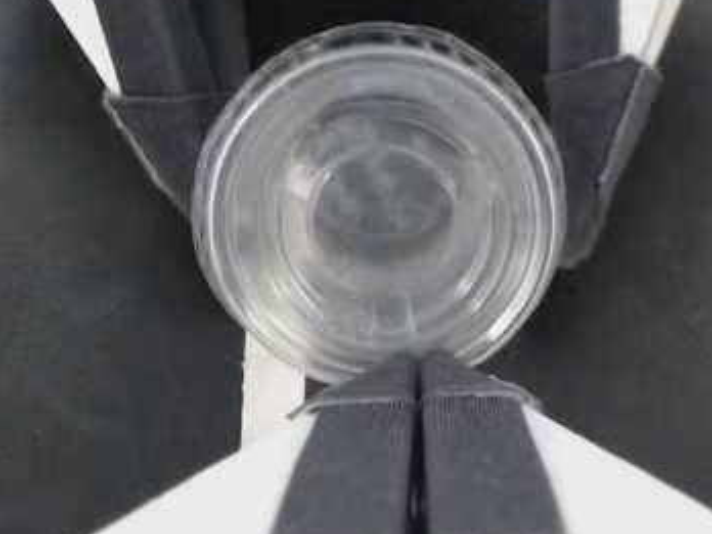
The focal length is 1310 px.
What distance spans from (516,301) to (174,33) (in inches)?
2.06

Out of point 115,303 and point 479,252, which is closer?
point 479,252

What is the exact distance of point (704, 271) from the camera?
191mm

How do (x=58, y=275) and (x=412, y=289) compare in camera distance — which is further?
(x=58, y=275)

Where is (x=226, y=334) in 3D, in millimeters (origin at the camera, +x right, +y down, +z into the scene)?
(-19, 10, 191)

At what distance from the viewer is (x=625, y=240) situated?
194mm

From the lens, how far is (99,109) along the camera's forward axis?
209 mm

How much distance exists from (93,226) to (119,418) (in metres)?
0.031

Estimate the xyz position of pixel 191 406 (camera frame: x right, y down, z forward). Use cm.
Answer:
(-2.3, 2.0, 18.7)

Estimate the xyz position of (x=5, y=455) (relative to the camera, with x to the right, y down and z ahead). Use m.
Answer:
(-0.049, 0.026, 0.185)

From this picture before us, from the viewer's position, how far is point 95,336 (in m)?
0.192

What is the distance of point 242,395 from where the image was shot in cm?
18.7

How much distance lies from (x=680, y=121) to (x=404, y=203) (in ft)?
0.238

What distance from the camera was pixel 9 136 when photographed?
207 millimetres

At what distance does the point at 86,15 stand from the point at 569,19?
0.057 m

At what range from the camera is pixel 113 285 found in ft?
0.640

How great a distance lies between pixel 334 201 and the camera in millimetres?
148

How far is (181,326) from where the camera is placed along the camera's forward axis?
0.192 metres

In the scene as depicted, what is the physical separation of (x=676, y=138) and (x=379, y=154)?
0.072 m

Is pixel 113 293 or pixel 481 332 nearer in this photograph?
pixel 481 332
